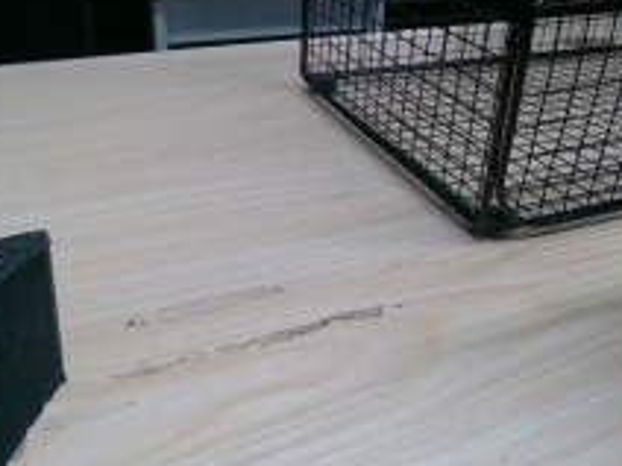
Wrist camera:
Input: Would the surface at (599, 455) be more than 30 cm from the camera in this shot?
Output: No
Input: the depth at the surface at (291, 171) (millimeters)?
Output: About 316 mm.
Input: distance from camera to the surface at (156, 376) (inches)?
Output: It's about 7.5 in away.
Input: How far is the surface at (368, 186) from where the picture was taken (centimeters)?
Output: Around 30.5 cm.
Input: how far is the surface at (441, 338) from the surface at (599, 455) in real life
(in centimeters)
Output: Just about 5.8 cm.
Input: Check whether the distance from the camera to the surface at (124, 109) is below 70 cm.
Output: Yes
